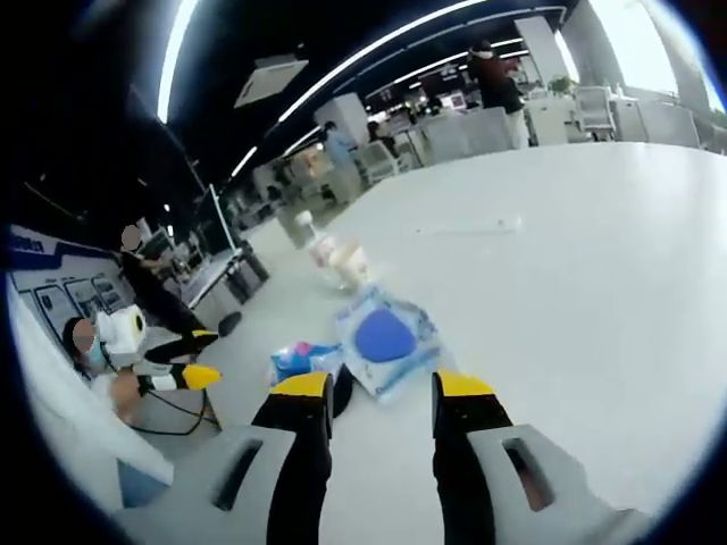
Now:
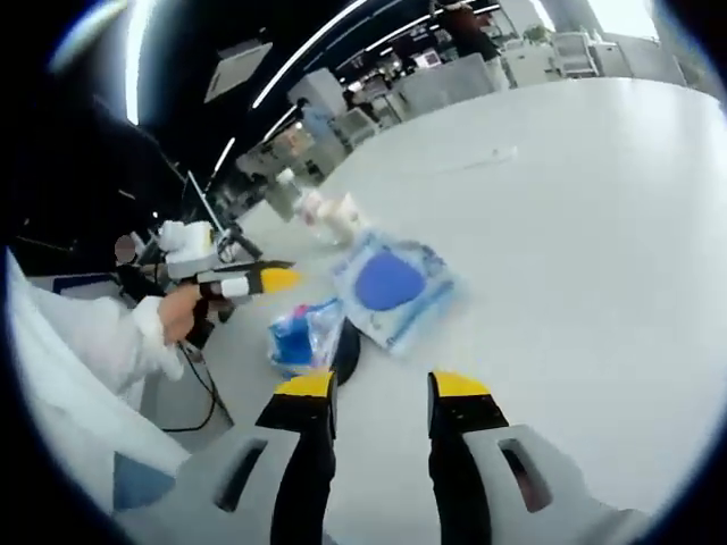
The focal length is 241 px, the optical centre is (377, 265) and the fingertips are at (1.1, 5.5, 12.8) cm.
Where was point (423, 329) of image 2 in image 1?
[409, 384]
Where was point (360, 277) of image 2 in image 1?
[360, 328]
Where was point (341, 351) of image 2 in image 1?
[337, 386]
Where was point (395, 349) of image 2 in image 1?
[383, 398]
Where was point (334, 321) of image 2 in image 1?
[333, 365]
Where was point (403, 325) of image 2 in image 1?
[392, 379]
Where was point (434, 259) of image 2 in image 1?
[427, 324]
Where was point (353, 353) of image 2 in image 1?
[347, 391]
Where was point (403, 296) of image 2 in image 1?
[396, 353]
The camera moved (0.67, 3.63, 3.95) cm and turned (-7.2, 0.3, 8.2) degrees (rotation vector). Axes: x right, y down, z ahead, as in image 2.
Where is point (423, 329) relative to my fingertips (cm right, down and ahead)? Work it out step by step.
Same point in image 1: (409, 384)
Lens distortion: too large to triangulate
Depth ≈ 23.5 cm
Right of the camera ≈ 4.7 cm
Down from the camera ≈ 6.5 cm
Offset = (right, down, depth) − fingertips = (4.7, 6.5, 23.5) − (1.1, 5.5, 12.8) = (3.6, 1.0, 10.7) cm
Is that point where the fingertips would close? no
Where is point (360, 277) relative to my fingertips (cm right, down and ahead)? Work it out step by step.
Same point in image 1: (360, 328)
Lens distortion: too large to triangulate
Depth ≈ 32.7 cm
Right of the camera = (x − centre x) × depth / focal length = (360 − 377) × 32.7 / 241 = -2.3 cm
Down from the camera = (y − centre y) × depth / focal length = (277 − 265) × 32.7 / 241 = 1.6 cm
Offset = (right, down, depth) − fingertips = (-2.3, 1.6, 32.7) − (1.1, 5.5, 12.8) = (-3.4, -3.9, 19.9) cm
Is that point where the fingertips would close? no
